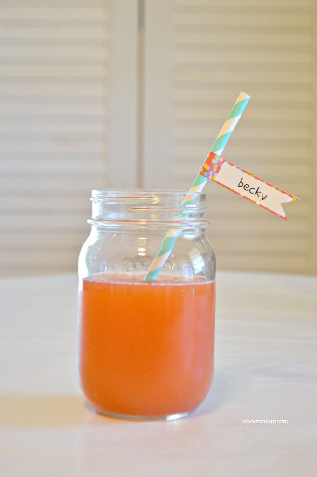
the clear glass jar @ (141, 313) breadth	7.8 cm
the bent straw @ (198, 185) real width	0.6 cm
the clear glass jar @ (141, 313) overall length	13.0 cm
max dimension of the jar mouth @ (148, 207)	6.6 cm
